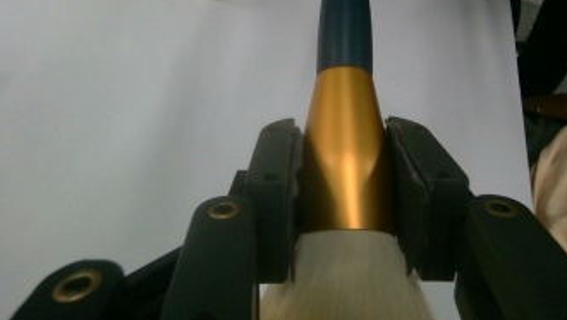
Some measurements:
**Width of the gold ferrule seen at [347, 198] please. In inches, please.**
0.7 in

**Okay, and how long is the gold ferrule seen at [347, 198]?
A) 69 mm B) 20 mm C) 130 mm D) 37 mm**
D)

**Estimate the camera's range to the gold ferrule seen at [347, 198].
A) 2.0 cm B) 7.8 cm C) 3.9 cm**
B)

